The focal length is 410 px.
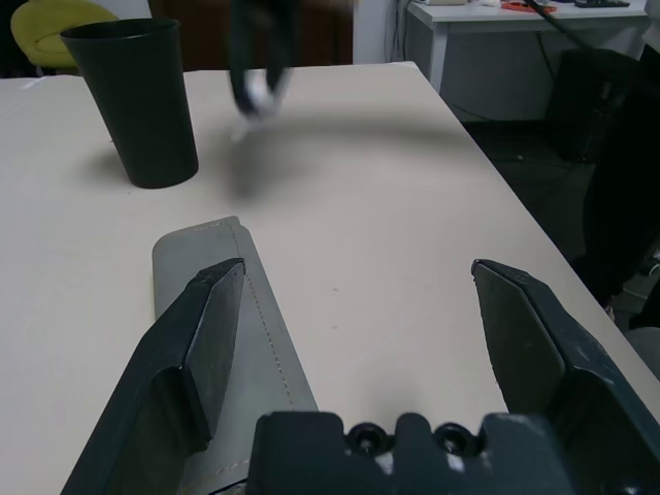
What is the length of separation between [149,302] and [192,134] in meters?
0.171

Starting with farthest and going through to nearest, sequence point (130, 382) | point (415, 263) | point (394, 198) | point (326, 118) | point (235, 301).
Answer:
point (326, 118), point (394, 198), point (415, 263), point (235, 301), point (130, 382)

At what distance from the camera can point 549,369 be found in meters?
0.080

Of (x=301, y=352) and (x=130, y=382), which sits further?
(x=301, y=352)

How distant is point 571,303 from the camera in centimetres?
21.6

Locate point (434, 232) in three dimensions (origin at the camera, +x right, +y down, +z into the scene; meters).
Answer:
(0.070, -0.008, 0.274)

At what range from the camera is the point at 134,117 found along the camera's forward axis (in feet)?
0.966

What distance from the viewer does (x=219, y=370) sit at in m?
0.097

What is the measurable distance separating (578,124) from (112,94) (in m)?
2.607

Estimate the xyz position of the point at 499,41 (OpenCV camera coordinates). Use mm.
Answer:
(978, -1174, 2341)

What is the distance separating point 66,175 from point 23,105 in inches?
10.14

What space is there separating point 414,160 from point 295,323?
210 mm

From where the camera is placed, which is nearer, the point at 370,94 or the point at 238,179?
the point at 238,179

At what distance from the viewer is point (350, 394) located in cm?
17.9

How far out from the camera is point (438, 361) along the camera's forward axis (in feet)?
0.627

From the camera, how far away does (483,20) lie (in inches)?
66.94

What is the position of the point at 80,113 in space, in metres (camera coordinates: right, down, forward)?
(-0.308, -0.160, 0.494)

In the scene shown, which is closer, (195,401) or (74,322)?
(195,401)

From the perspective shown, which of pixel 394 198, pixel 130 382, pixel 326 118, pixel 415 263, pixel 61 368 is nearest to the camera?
pixel 130 382

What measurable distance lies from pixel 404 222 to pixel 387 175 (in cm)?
7.0

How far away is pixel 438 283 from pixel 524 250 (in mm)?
66

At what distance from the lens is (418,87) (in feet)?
1.754

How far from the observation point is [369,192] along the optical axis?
32.0cm
